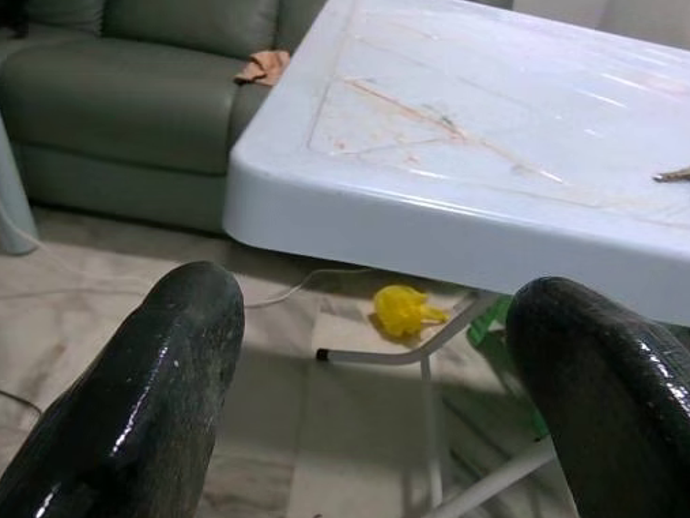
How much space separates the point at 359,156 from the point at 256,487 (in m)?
0.771

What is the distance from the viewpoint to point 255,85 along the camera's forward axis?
1242 mm

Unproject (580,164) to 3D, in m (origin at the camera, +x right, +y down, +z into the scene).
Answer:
(0.149, -0.060, 0.352)

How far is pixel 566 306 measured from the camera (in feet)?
0.292

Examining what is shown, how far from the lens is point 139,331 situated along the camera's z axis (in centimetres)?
7.3

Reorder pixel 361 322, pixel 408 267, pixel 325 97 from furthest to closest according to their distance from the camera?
1. pixel 361 322
2. pixel 325 97
3. pixel 408 267

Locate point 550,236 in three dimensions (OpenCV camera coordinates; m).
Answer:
(0.099, -0.011, 0.270)

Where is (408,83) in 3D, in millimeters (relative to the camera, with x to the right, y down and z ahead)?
(50, -137, 435)

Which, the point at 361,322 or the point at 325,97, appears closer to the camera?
the point at 325,97

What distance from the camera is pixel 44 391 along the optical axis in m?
1.001

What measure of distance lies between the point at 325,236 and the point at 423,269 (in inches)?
2.03

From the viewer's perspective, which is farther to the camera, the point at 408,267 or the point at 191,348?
the point at 408,267

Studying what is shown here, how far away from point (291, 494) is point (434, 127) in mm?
749

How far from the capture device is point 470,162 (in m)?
0.322

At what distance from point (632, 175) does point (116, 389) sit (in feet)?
1.186

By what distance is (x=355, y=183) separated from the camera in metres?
0.270

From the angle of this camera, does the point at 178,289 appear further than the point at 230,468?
No

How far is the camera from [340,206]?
0.268 metres

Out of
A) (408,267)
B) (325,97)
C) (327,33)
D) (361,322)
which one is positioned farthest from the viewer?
(361,322)

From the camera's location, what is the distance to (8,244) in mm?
1273

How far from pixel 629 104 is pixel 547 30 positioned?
33.1 cm

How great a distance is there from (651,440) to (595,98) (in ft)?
1.661

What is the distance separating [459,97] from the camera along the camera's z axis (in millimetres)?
430
